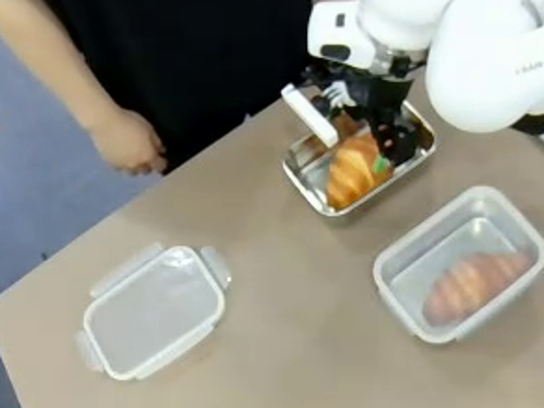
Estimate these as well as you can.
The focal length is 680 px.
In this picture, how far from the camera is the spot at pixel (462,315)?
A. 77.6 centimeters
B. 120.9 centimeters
A
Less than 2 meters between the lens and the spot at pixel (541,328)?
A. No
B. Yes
B
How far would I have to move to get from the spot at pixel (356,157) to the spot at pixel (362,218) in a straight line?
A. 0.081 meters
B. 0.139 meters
A
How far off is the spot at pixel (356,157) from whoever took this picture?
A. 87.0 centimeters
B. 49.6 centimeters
A
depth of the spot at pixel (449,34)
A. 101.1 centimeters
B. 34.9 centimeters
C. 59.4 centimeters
C
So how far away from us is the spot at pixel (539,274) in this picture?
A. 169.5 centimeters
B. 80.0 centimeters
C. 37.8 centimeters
B
